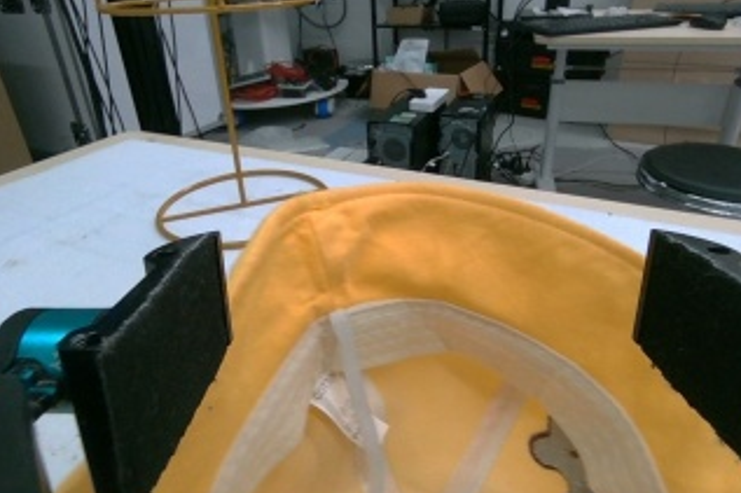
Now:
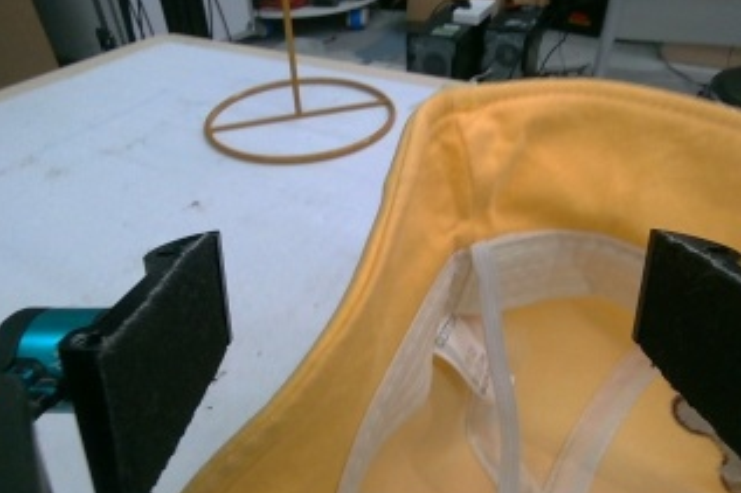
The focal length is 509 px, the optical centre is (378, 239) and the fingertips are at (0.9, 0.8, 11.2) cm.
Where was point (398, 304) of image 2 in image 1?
[257, 360]
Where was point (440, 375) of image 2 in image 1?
[321, 425]
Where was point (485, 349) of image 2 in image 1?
[351, 399]
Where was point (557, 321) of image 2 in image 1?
[427, 375]
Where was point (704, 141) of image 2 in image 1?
[504, 225]
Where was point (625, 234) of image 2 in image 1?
[455, 300]
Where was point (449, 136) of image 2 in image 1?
[303, 229]
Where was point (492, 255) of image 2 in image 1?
[348, 320]
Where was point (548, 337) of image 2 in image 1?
[419, 390]
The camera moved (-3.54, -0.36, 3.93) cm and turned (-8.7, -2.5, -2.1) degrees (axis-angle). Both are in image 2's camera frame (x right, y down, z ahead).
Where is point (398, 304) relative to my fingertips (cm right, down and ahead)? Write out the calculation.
In image 1: (257, 360)
Lens distortion: small
Corrected for the turn = (257, 360) rotated by (8.7, 2.5, 2.1) degrees = (280, 276)
Parallax in x = 280 - 398 = -118 px
Pixels from centre = 280 - 378 = -98 px
Depth = (focal length * move right - pixels from centre * move ahead) / parallax = (509 * (-3.54) - (-98) * 3.93) / (-118) = (-1801.86 - (-385.14)) / (-118) = -1416.72 / (-118) = 12.0 cm
Right of the camera = (x - centre x) * depth / focal length = (398 - 378) * 12.0 / 509 = 0.5 cm
Down from the camera = (y - centre y) * depth / focal length = (304 - 239) * 12.0 / 509 = 1.5 cm
Offset = (right, down, depth) - fingertips = (0.5, 1.5, 12.0) - (0.9, 0.8, 11.2) = (-0.4, 0.7, 0.8) cm
Between the fingers? maybe
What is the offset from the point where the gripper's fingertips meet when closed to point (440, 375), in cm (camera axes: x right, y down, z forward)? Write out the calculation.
In image 1: (321, 425)
Lens distortion: small
Corrected for the turn = (321, 425) rotated by (8.7, 2.5, 2.1) degrees = (340, 339)
Parallax in x = 340 - 440 = -100 px
Pixels from centre = 340 - 378 = -38 px
Depth = (focal length * move right - pixels from centre * move ahead) / parallax = (509 * (-3.54) - (-38) * 3.93) / (-100) = (-1801.86 - (-149.34)) / (-100) = -1652.52 / (-100) = 16.5 cm
Right of the camera = (x - centre x) * depth / focal length = (440 - 378) * 16.5 / 509 = 2.0 cm
Down from the camera = (y - centre y) * depth / focal length = (375 - 239) * 16.5 / 509 = 4.4 cm
Offset = (right, down, depth) - fingertips = (2.0, 4.4, 16.5) - (0.9, 0.8, 11.2) = (1.1, 3.6, 5.3) cm
Between the fingers? no
